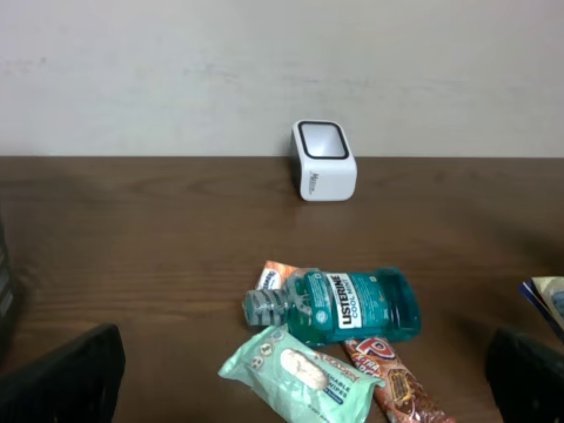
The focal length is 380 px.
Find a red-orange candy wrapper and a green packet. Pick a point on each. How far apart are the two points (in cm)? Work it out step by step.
Red-orange candy wrapper: pixel (408, 404), depth: about 32.6 cm
Green packet: pixel (311, 387), depth: about 31.0 cm
Difference across the image: about 8.6 cm
Depth difference = 32.6 - 31.0 = 1.6 cm
Total distance = sqrt(difference across the image^2 + depth difference^2) = sqrt(8.6^2 + 1.6^2) = 8.7 cm
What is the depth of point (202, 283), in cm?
42.0
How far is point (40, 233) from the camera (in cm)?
44.7
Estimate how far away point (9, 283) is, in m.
0.319
